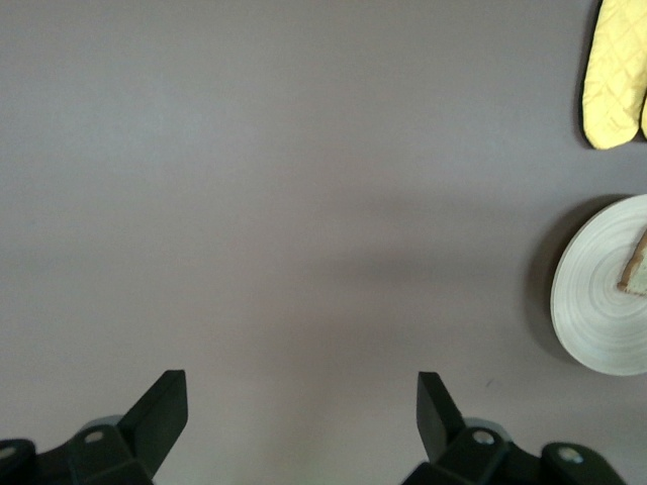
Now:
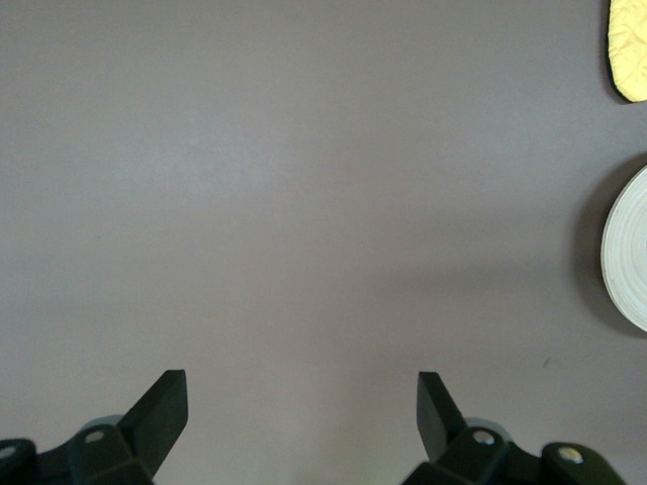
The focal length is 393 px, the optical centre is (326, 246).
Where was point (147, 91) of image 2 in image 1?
[106, 63]
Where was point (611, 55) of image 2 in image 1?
[584, 101]
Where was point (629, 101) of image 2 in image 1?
[594, 147]
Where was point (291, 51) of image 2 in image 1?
[276, 45]
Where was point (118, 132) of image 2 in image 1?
[67, 106]
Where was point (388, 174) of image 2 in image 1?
[363, 189]
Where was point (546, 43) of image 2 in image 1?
[529, 80]
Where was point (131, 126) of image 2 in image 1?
[84, 101]
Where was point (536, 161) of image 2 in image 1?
[505, 193]
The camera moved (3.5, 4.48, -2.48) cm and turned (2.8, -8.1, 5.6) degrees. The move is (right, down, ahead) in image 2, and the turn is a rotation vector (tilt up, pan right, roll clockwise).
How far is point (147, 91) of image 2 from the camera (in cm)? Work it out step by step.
Match in image 1: (106, 63)
Lens distortion: small
Without the rotation = (106, 63) rotated by (-2.8, 8.1, -5.6) degrees = (163, 115)
Shift in y = 115 - 91 = 24 px
Pixels from centre = 115 - 246 = -131 px
Depth = (focal length · move down - pixels from centre · move ahead) / shift = (393 · 4.48 - (-131) · (-2.48)) / 24 = (1760.64 - 324.88) / 24 = 1435.76 / 24 = 59.8 cm
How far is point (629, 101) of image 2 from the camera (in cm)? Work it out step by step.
Match in image 1: (594, 147)
Lens distortion: small
Without the rotation = (594, 147) rotated by (-2.8, 8.1, -5.6) degrees = (668, 126)
Shift in x = 668 - 629 = 39 px
Pixels from centre = 668 - 326 = 342 px
Depth = (focal length · move right - pixels from centre · move ahead) / shift = (393 · 3.5 - 342 · (-2.48)) / 39 = (1375.5 - (-848.16)) / 39 = 2223.66 / 39 = 57.0 cm
